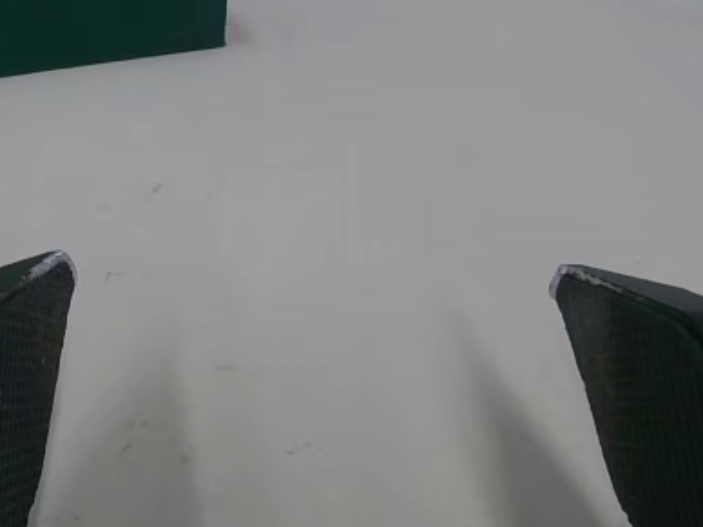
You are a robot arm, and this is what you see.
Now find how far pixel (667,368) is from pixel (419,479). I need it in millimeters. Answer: 47
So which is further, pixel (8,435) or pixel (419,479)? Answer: pixel (419,479)
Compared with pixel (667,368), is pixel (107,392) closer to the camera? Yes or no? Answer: No.
